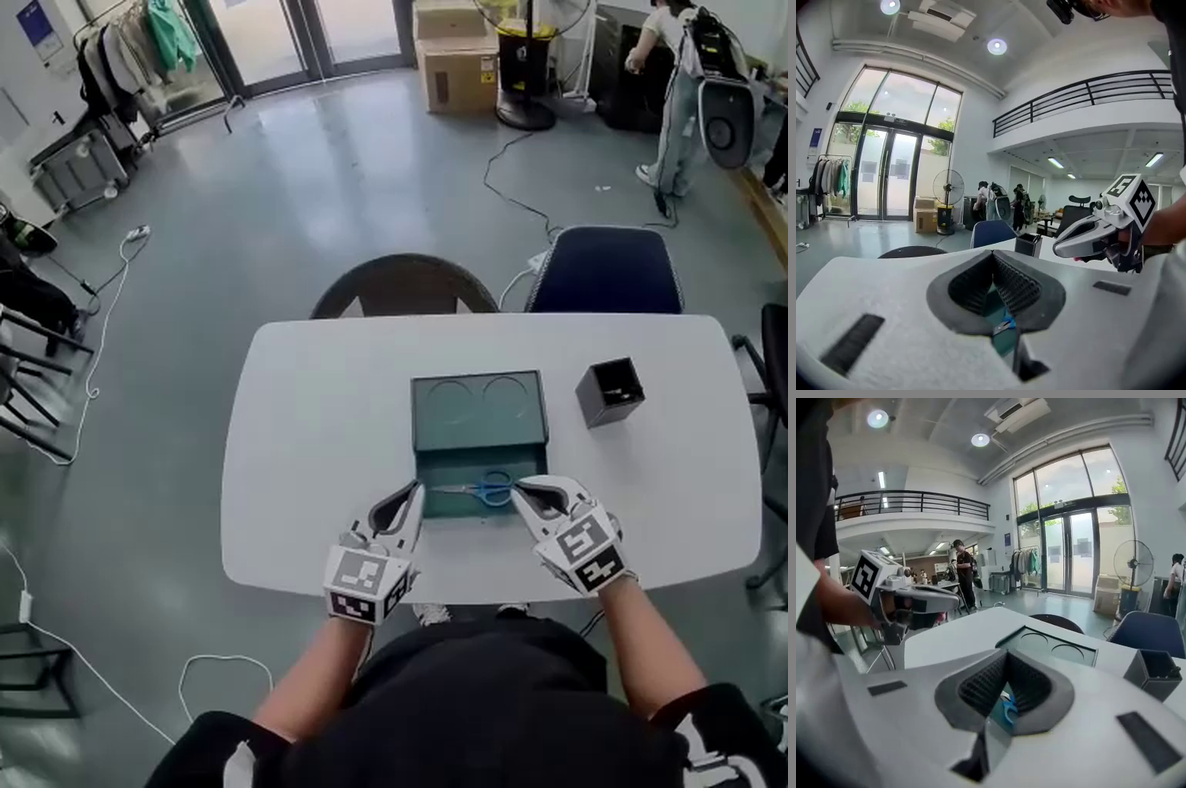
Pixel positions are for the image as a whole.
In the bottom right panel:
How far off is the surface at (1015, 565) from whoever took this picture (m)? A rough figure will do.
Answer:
3.82 m
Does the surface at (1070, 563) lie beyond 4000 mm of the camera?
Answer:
no
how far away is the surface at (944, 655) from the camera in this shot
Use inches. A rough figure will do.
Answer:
15 in
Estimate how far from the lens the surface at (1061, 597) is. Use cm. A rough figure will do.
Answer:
297 cm
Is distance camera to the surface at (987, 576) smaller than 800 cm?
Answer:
yes
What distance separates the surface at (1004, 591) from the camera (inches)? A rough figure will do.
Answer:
161 in
